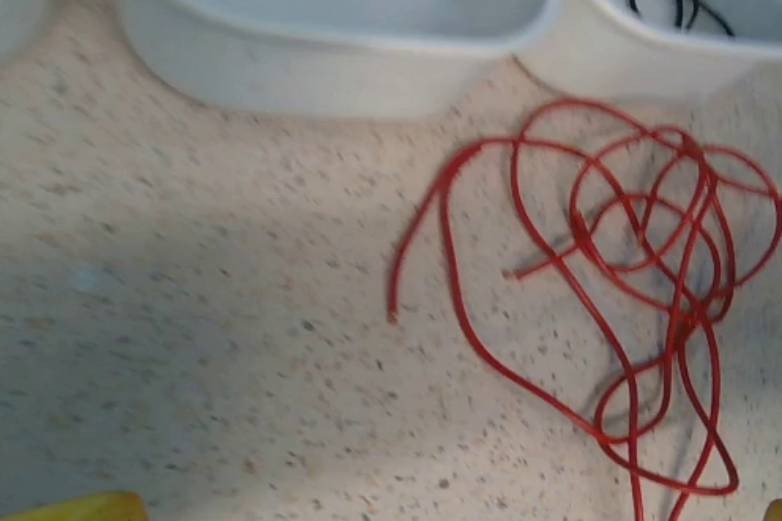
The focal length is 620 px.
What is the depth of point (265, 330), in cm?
21.2
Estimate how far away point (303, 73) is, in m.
0.202
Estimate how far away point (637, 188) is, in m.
0.311
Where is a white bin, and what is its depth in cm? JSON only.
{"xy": [270, 33], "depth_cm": 17.4}
